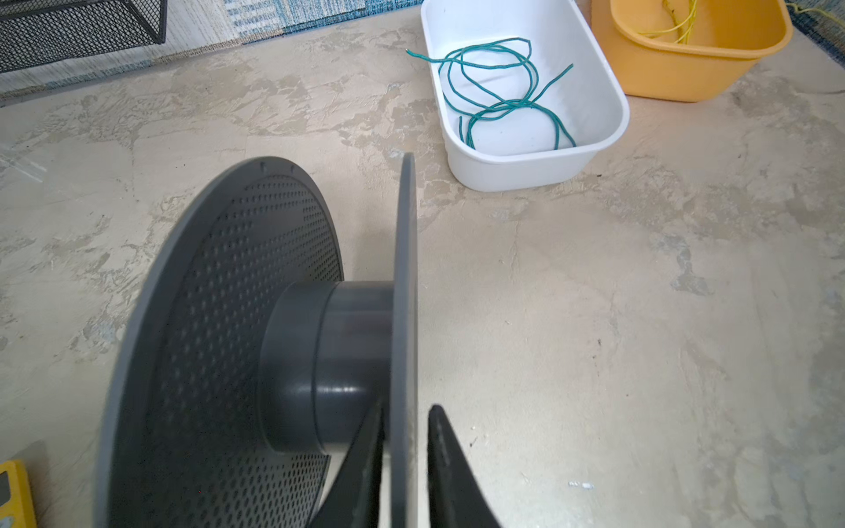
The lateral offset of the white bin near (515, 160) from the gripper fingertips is 9.4 centimeters right.
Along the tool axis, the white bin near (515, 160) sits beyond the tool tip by 19.1 centimeters.
